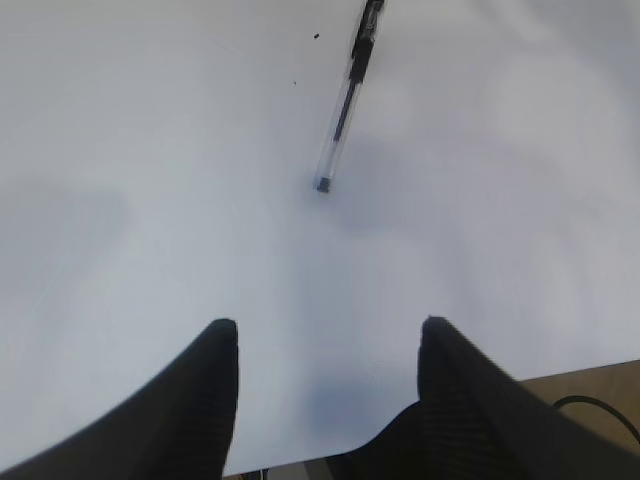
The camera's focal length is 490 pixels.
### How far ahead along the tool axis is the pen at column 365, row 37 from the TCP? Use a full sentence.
Along where the gripper points, the separation between its tips and the pen at column 365, row 37 is 10.7 inches.

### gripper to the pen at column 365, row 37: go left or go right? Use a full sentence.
In the photo, the pen at column 365, row 37 is found to the right of the gripper.

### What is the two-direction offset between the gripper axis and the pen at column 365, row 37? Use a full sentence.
To line the gripper up with the pen at column 365, row 37 in its own frame, it should move 1.1 inches to the right and 2.8 inches up.

